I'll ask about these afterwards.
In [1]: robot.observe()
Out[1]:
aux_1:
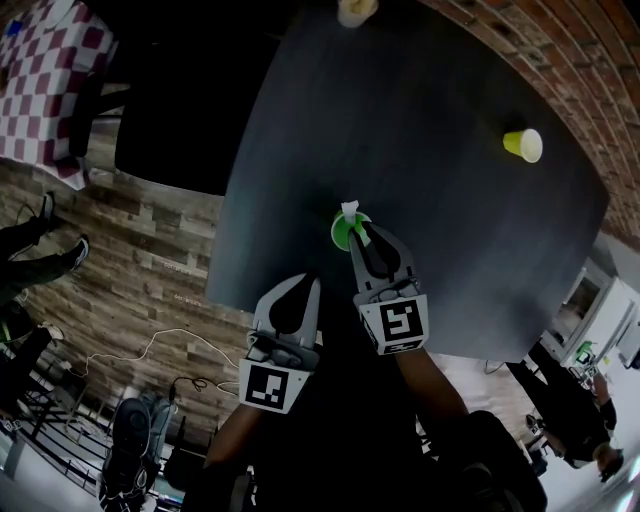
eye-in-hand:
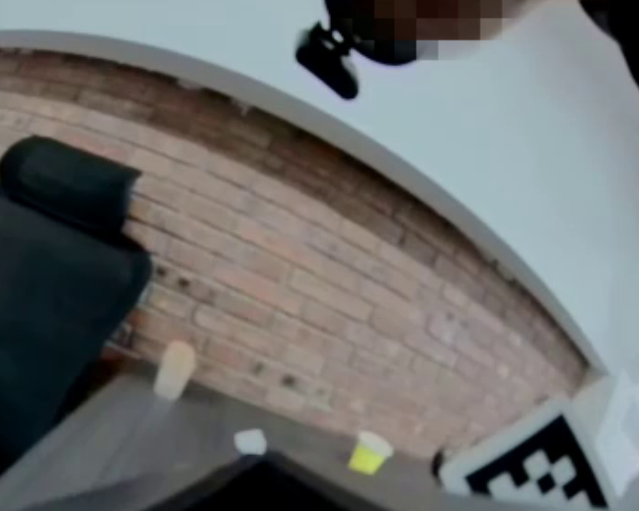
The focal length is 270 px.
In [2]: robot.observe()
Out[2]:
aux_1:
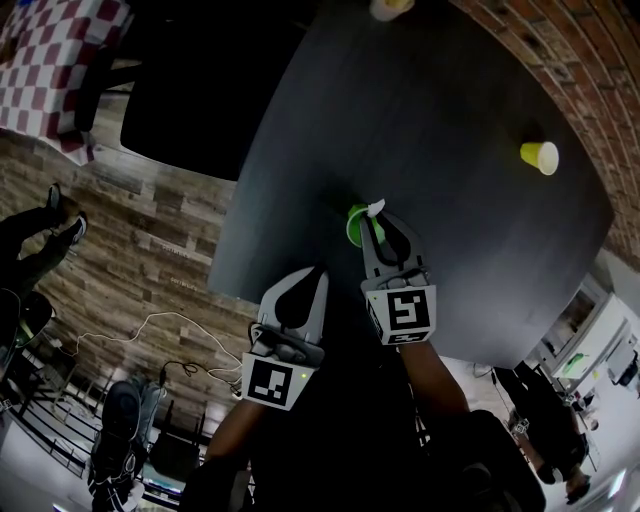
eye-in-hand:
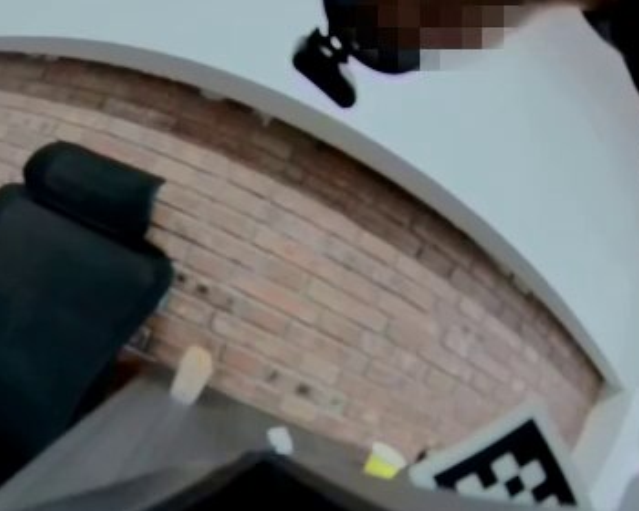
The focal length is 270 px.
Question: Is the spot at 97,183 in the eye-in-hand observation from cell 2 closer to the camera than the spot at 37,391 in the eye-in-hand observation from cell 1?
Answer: no

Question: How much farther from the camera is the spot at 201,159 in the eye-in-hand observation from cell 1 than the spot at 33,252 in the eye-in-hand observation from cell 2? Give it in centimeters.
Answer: 22.8 cm

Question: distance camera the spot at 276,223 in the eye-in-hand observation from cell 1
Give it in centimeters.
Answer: 63.9 cm

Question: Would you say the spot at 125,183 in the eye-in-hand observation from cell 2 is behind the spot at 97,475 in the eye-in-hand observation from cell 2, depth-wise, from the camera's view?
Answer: yes

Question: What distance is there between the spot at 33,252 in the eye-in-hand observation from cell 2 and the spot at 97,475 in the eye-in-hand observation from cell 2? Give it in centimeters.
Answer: 47.4 cm

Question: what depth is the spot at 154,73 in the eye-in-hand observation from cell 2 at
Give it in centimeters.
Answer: 61.3 cm

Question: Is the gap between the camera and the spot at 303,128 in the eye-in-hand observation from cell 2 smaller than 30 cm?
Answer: no

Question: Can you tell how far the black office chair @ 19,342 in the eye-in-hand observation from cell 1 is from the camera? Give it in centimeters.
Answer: 29.3 cm

